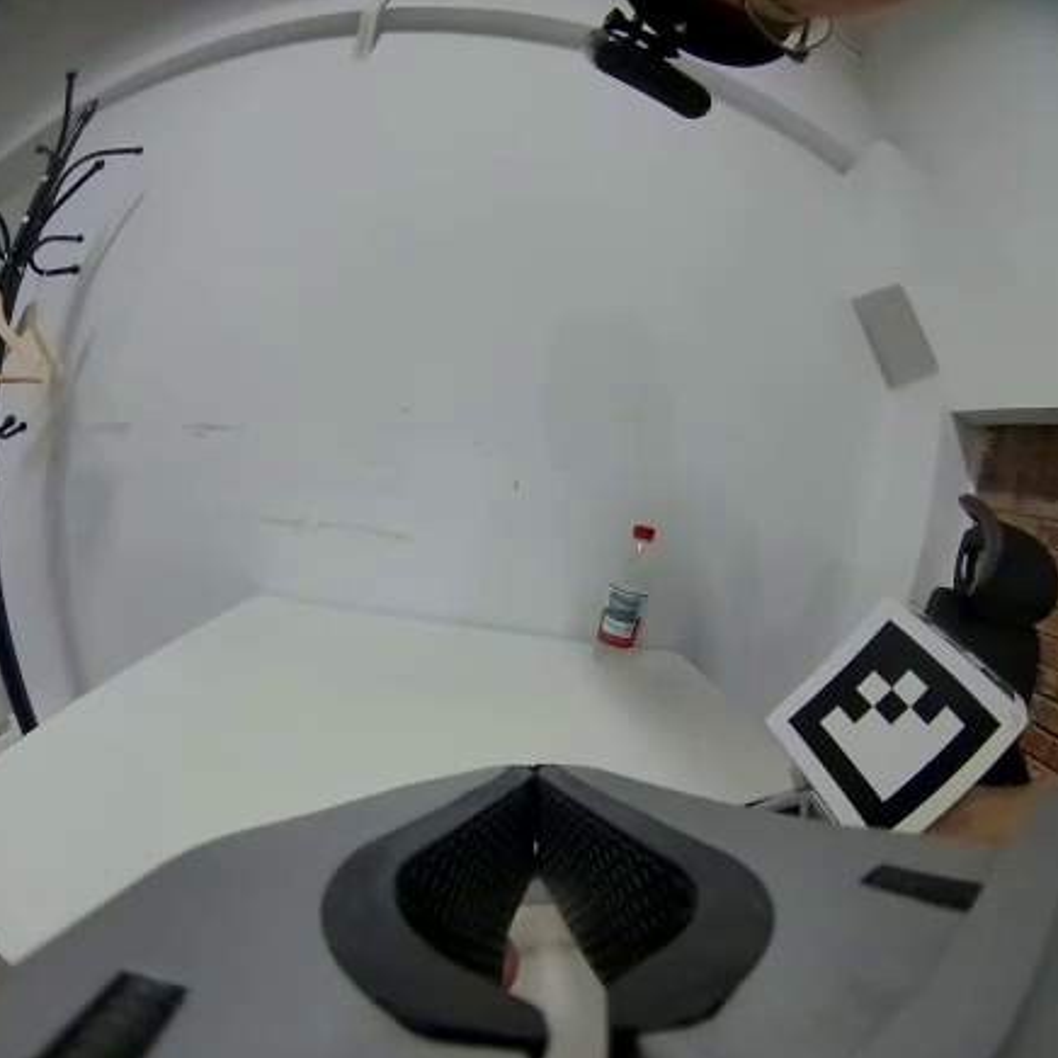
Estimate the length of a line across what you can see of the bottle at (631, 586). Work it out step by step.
Real size ~ 19.8 cm
Opposite edges: (614, 647), (648, 528)
Size in the image = sqrt((648 - 614)**2 + (647 - 528)**2) = 124 px
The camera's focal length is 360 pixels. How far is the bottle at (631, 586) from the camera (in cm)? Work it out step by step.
Distance from the camera = focal length * real size / size in the image = 360 * 19.8 / 124 = 57.5 cm
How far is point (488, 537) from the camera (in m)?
0.63
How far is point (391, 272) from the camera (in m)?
0.52
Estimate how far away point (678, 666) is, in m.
0.65
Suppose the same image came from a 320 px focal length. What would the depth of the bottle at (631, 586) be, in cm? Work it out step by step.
Distance from the camera = focal length * real size / size in the image = 320 * 19.8 / 124 = 51.1 cm
